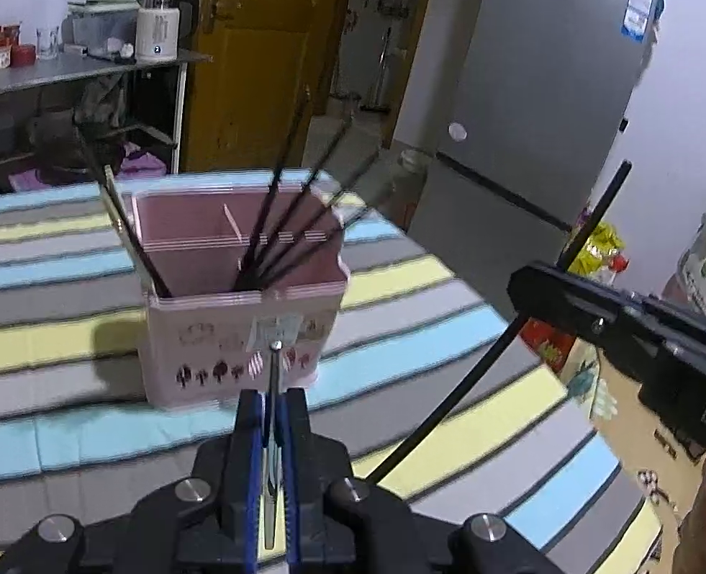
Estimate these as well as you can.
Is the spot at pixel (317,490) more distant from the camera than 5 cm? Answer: Yep.
